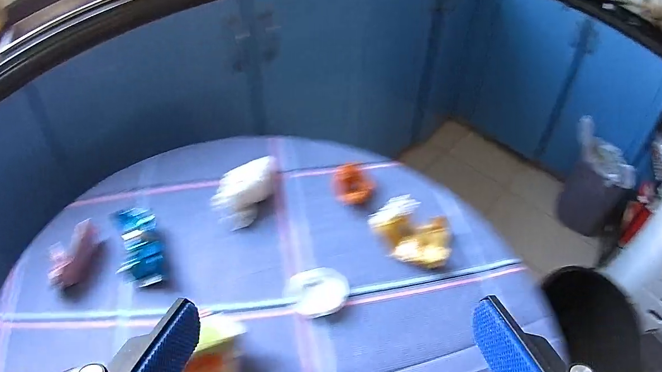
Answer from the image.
### between the pink wrapper at <75, 254> and the cup which is further from camera
1: the cup 2: the pink wrapper
2: the pink wrapper

### Set the gripper width for the orange scrap: how wide is it?
1: 4.3cm 2: 2.1cm
1: 4.3cm

### Depth-wise, which is further back, the white wad or the blue wrapper at <142, 246>?
1: the blue wrapper 2: the white wad
2: the white wad

### Which has the larger depth value, the yellow bag or the orange scrap?
1: the orange scrap 2: the yellow bag
1: the orange scrap

### Give me the width of the white lid, please.
1: 5.0cm 2: 7.6cm
1: 5.0cm

